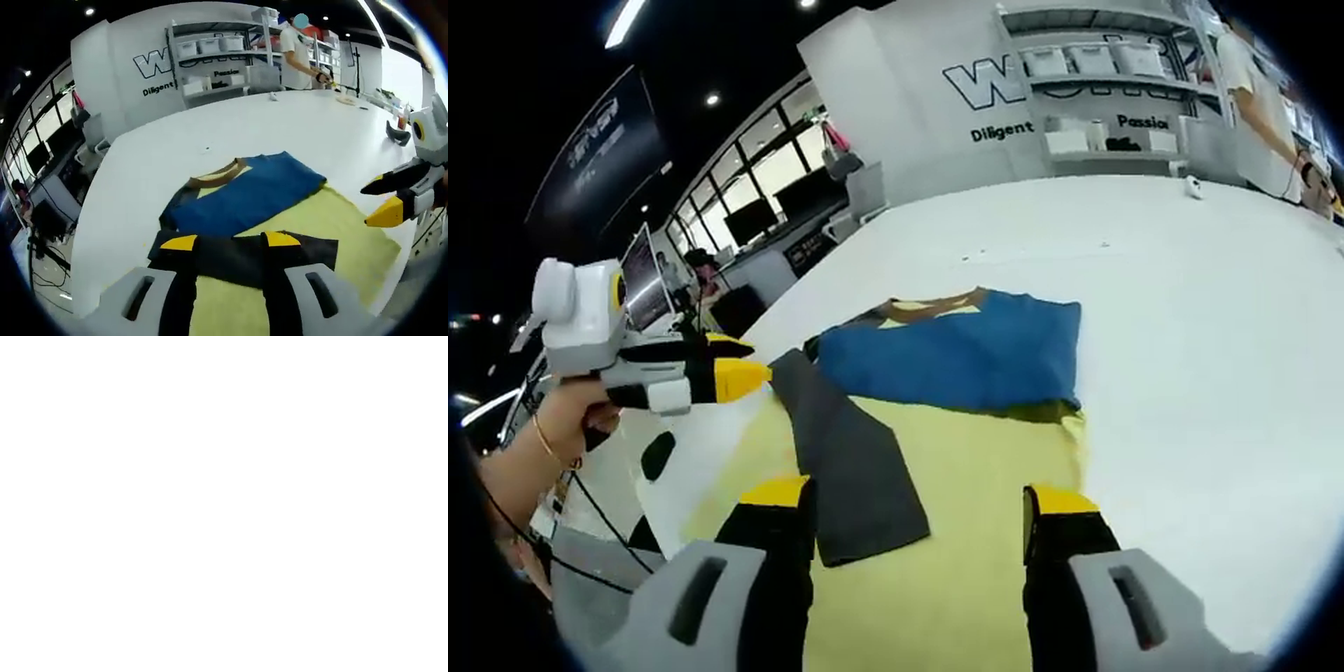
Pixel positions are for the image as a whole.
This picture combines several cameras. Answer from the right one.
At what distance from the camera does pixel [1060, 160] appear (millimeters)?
1400 millimeters
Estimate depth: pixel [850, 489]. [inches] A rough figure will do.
8 inches
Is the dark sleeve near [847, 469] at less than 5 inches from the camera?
No
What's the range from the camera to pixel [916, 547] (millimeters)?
165 millimeters
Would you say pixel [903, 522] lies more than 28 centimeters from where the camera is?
No
